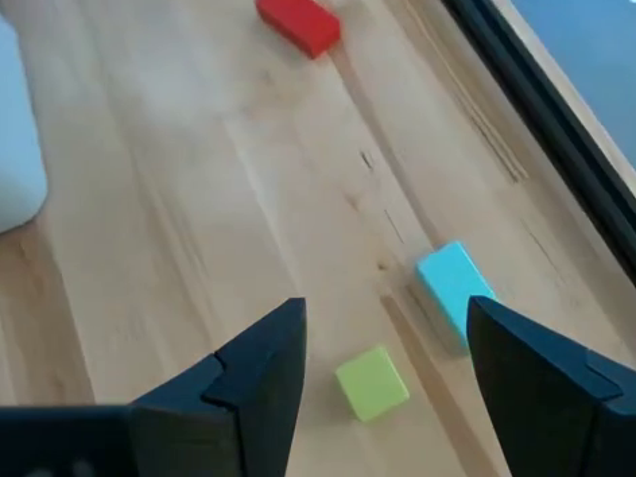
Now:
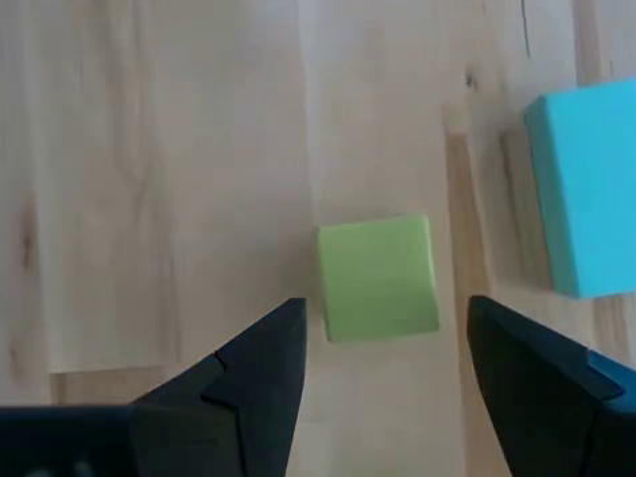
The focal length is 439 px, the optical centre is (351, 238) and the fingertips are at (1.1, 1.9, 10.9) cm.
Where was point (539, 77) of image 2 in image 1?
[414, 253]
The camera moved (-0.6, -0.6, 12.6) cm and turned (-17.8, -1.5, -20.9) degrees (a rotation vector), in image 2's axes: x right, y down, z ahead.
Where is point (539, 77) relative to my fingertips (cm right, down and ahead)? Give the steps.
Match in image 1: (414, 253)
Lens distortion: small
Without the rotation = (414, 253) rotated by (17.8, 1.5, 20.9) degrees = (443, 141)
Shift in x = 443 - 539 = -96 px
Pixels from centre = 443 - 351 = 92 px
Depth = (focal length × move right - pixels from centre × move ahead) / shift = (439 × (-0.6) - 92 × 12.6) / (-96) = (-263.4 - 1159.2) / (-96) = -1422.6 / (-96) = 14.8 cm
Right of the camera = (x - centre x) × depth / focal length = (539 - 351) × 14.8 / 439 = 6.3 cm
Down from the camera = (y - centre y) × depth / focal length = (77 - 238) × 14.8 / 439 = -5.4 cm
From the fingertips = (right, down, depth) - fingertips = (6.3, -5.4, 14.8) - (1.1, 1.9, 10.9) = (5.2, -7.3, 3.9) cm
Between the fingers? no
